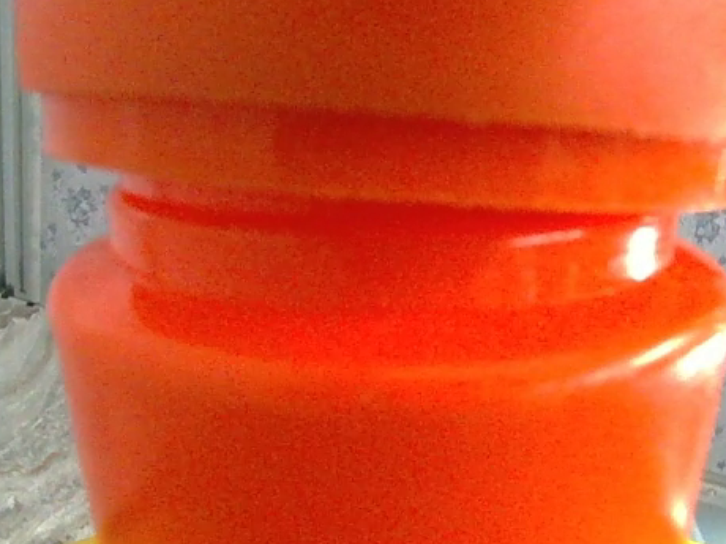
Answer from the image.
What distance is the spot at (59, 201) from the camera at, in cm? It's about 68.8 cm away.
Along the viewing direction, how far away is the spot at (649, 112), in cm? About 4.3 cm.
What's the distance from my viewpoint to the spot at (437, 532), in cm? Estimated at 4.4 cm.
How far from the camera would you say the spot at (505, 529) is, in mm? Somewhere near 45 mm.
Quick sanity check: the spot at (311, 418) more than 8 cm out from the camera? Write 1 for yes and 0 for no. 0
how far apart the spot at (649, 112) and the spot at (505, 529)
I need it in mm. 32 mm or so.
